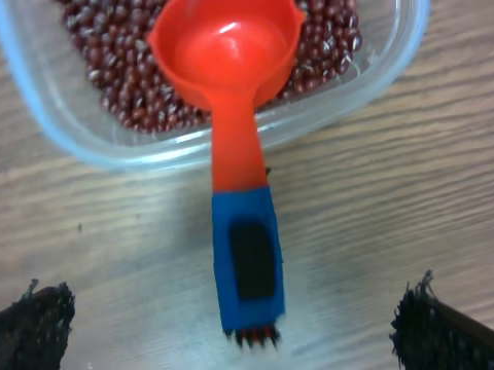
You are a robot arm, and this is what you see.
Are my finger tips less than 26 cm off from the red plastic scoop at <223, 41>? Yes
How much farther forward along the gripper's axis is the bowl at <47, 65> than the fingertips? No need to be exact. 7 cm ahead.
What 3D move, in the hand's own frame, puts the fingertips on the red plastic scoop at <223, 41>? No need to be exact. Move 1 cm to the left, 7 cm up and 11 cm forward.
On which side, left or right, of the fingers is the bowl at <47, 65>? Left for the bowl at <47, 65>.
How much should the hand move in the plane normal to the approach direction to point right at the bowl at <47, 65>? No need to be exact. The sideways and vertical offset from the gripper's axis to the bowl at <47, 65> is 8 cm to the left and 6 cm up.
